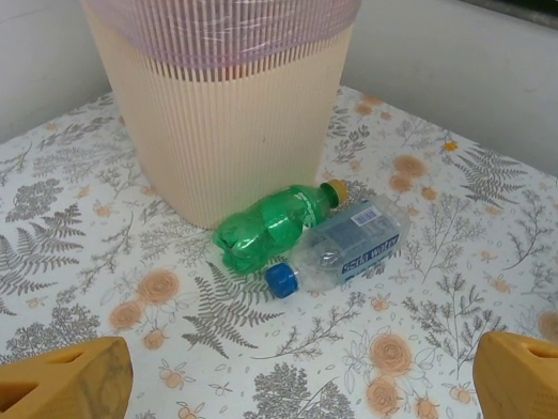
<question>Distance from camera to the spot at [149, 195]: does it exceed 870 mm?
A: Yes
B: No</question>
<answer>B</answer>
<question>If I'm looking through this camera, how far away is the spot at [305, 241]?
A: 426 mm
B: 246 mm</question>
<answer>A</answer>
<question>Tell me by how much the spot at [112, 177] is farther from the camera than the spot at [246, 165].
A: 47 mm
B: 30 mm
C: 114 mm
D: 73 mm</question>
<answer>C</answer>
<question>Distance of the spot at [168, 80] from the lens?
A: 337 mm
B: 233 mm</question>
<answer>A</answer>
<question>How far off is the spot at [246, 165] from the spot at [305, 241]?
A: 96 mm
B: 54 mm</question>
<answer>A</answer>
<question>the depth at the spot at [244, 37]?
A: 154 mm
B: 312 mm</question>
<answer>B</answer>
